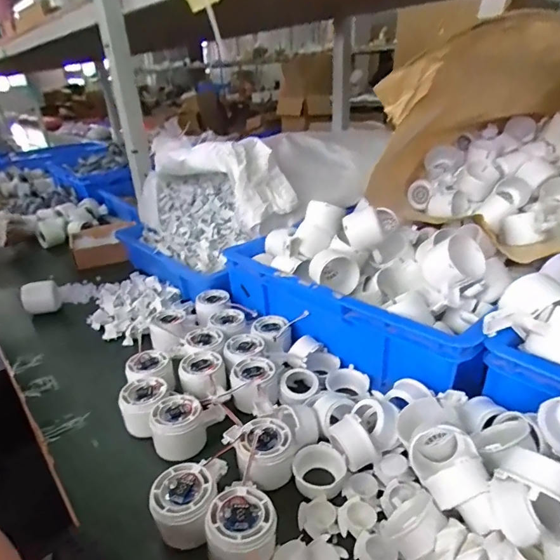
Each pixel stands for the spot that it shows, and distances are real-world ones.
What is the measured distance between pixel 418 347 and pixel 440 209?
349 millimetres

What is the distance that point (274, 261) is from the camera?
0.613 meters

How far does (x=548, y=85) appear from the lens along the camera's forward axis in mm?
796

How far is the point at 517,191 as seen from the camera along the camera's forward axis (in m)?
0.751

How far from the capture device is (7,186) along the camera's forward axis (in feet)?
4.900

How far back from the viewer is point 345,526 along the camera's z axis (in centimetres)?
36.1

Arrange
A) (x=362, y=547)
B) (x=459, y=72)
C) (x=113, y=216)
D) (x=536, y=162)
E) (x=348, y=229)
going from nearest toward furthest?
(x=362, y=547), (x=348, y=229), (x=459, y=72), (x=536, y=162), (x=113, y=216)

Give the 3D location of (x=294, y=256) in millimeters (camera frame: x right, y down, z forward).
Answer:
(21, -31, 606)

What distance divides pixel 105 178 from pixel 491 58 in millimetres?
1087

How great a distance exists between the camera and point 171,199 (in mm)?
920

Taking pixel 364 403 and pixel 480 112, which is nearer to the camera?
pixel 364 403

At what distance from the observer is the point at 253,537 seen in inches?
12.18

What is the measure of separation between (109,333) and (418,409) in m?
0.495

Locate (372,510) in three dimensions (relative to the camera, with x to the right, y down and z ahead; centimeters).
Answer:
(8.6, 21.7, 36.8)

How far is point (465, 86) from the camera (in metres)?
0.705

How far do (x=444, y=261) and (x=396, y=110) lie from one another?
1.039 ft

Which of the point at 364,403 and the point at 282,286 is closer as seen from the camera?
the point at 364,403

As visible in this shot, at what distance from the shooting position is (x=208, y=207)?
2.880 ft

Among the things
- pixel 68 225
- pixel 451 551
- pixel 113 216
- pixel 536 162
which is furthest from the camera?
pixel 113 216

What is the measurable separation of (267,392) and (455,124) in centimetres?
60.4

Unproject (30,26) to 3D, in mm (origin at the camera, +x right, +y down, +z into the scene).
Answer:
(-718, -720, 1252)

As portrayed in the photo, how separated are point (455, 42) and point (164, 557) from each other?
708 millimetres

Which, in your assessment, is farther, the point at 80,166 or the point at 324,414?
the point at 80,166
